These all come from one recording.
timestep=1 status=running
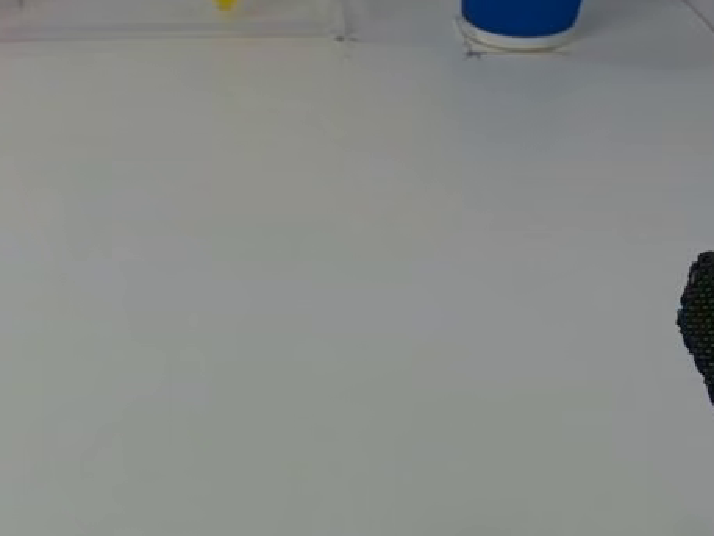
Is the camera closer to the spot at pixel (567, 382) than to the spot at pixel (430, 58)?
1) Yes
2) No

1

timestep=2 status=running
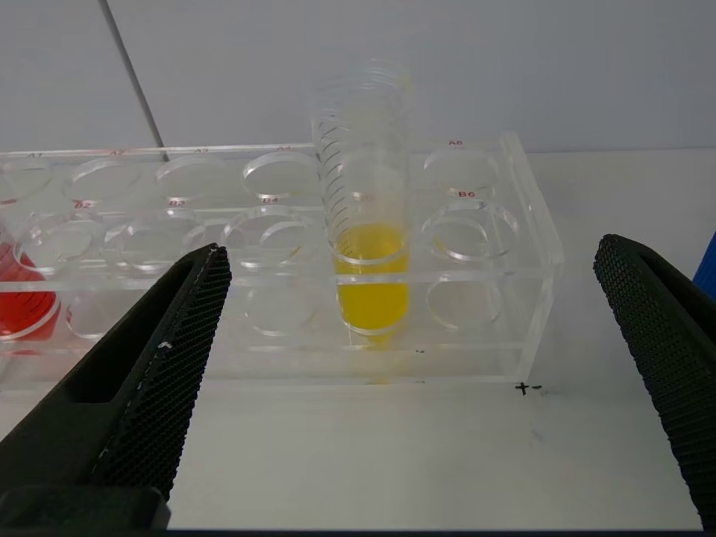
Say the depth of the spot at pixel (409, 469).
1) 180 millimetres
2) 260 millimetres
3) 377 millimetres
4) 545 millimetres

1

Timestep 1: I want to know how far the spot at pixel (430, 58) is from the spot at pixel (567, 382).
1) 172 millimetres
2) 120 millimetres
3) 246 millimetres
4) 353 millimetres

3

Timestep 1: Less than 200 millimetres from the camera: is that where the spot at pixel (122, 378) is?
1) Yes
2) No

2

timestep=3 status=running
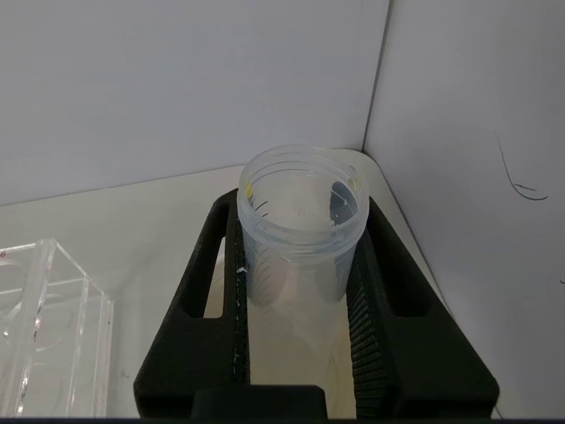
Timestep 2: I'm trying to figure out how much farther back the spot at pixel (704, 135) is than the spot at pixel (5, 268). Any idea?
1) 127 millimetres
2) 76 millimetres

1

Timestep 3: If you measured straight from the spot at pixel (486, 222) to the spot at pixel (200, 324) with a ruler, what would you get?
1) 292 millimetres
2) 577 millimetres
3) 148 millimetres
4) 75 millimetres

3

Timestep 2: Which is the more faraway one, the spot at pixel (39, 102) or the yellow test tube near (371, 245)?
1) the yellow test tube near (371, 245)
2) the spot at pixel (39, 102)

2

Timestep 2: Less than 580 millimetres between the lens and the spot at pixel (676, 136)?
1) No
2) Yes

2

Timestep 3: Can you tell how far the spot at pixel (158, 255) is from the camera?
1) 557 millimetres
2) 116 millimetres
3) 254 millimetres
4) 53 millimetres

3

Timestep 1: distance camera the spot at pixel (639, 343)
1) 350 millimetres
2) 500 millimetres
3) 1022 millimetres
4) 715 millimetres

1

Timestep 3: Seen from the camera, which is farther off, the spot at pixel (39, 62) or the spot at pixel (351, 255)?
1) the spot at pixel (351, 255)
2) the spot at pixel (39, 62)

2

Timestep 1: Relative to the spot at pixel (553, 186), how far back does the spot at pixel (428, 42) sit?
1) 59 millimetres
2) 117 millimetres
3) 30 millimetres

2

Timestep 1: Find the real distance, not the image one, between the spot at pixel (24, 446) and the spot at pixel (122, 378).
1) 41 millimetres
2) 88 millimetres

1

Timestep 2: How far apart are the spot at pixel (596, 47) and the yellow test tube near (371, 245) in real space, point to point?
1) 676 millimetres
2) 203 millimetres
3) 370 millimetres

2

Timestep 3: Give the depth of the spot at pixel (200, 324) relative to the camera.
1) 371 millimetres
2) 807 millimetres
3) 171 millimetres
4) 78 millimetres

4

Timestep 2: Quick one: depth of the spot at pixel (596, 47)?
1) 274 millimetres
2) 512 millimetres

1

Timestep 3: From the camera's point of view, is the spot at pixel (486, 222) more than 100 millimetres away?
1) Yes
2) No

1

